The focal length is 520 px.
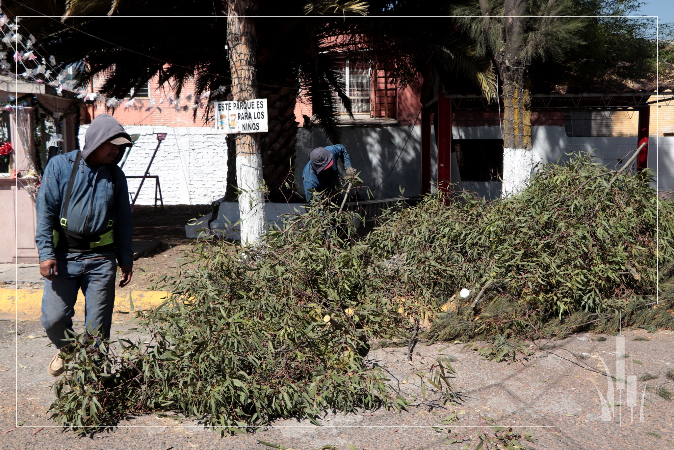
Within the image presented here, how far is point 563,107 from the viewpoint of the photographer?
1133cm

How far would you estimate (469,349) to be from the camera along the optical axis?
433 cm

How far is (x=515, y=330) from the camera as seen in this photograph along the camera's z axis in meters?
4.46

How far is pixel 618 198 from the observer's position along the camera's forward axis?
476cm

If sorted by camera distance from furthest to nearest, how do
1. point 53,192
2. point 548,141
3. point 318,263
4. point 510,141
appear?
point 548,141
point 510,141
point 318,263
point 53,192

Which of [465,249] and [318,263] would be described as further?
[465,249]

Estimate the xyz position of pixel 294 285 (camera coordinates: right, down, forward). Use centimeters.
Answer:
(-29, 41, 359)

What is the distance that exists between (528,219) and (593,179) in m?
0.85

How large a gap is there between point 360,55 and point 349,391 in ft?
24.7

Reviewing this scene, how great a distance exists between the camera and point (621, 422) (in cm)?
316

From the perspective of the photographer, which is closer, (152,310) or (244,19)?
(152,310)

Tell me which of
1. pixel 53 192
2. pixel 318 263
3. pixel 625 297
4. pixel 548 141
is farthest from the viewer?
pixel 548 141

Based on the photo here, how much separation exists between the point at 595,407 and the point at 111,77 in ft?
29.8

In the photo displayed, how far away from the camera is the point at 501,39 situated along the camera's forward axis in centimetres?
700

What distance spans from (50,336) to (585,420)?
3395 millimetres

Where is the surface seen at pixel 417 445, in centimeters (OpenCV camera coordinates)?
(45, 124, 293)

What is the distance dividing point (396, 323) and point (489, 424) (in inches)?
48.3

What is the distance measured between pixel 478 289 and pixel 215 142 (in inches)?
508

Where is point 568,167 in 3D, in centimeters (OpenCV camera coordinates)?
(224, -55, 505)

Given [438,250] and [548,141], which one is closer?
[438,250]

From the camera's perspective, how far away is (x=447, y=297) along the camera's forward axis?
15.4 feet

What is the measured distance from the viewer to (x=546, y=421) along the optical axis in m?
3.17

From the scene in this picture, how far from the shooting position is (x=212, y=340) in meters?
3.10
